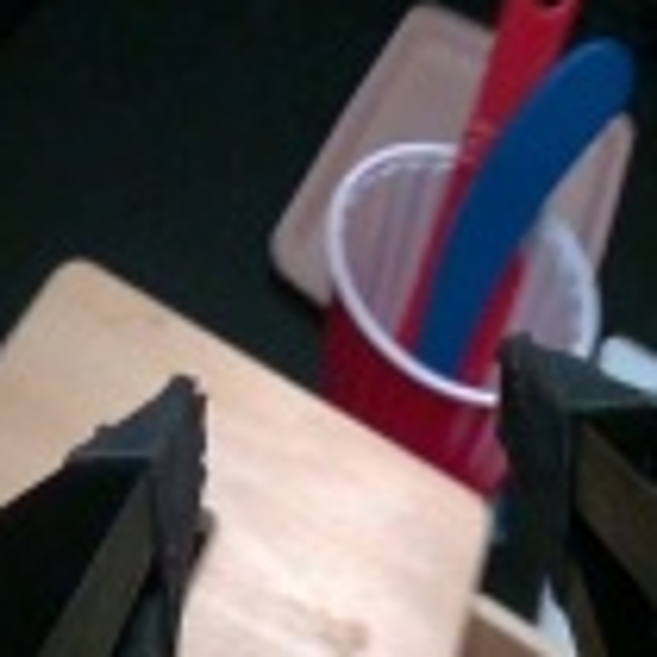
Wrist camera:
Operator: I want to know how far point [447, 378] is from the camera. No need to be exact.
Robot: 37 centimeters
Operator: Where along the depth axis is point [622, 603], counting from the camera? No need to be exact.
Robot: 11 centimeters
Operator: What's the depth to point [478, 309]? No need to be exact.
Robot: 36 centimeters
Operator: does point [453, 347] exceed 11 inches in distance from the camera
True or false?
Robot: True
